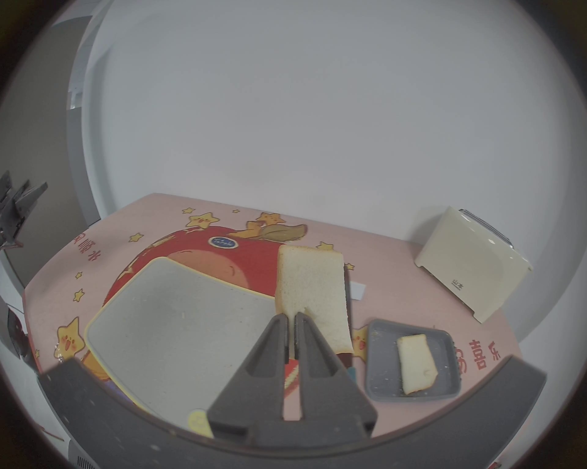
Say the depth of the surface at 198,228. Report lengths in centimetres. 34.4 centimetres from the camera.
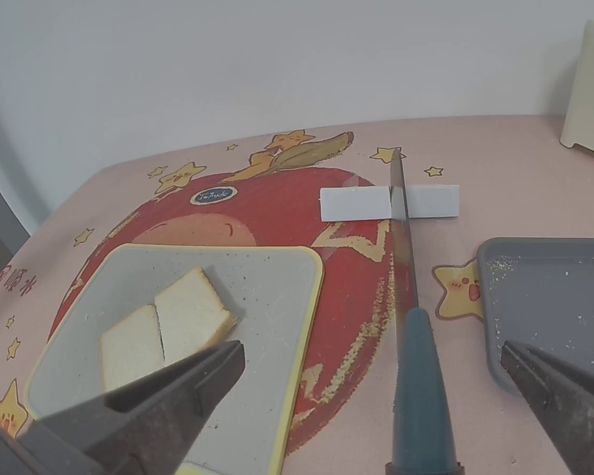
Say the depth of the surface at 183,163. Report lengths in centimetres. 46.2 centimetres from the camera.
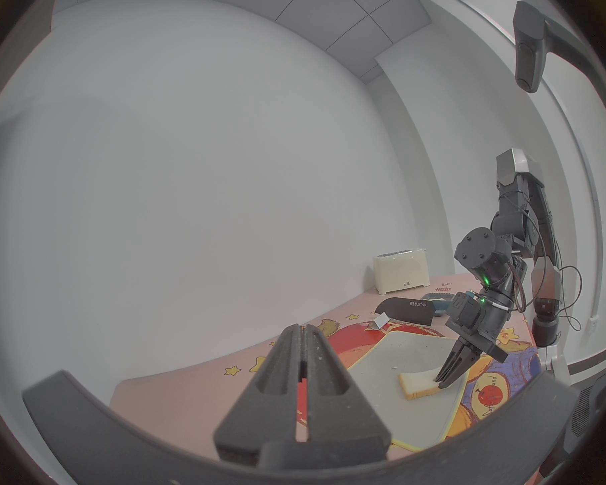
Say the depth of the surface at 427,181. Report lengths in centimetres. 130.3 centimetres from the camera.
